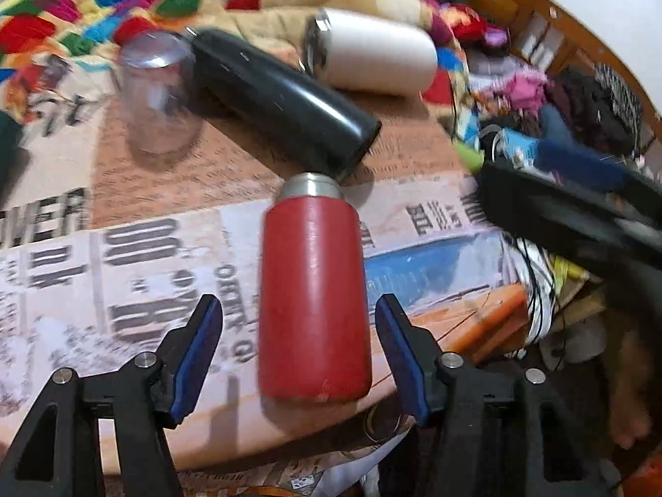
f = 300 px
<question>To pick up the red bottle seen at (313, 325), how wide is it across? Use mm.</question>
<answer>53 millimeters</answer>
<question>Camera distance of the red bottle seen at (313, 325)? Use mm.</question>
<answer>130 millimeters</answer>
